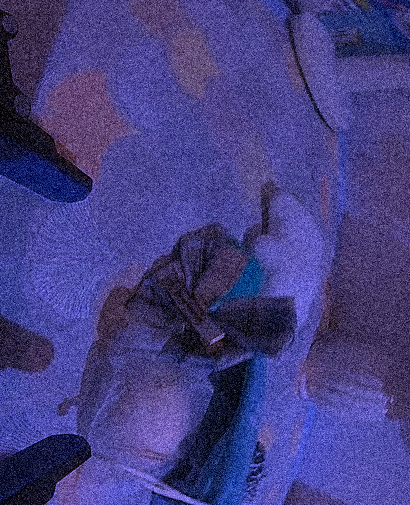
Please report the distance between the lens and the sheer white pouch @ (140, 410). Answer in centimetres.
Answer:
approximately 12.6 centimeters
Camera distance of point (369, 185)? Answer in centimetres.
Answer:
approximately 38.6 centimeters
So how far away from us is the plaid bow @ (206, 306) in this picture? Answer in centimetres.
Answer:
approximately 15.3 centimeters
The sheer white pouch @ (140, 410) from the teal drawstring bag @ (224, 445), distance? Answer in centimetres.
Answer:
approximately 5.0 centimeters
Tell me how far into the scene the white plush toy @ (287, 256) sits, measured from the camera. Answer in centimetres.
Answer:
approximately 21.7 centimeters
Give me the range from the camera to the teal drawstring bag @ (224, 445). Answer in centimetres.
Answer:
approximately 14.1 centimeters
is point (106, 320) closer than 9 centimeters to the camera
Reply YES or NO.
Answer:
NO
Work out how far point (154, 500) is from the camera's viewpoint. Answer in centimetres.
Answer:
approximately 17.8 centimeters
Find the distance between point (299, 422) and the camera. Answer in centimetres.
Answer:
approximately 36.6 centimeters
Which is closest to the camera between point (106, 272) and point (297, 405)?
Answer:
point (106, 272)
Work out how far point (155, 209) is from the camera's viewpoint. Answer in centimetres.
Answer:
approximately 16.7 centimeters
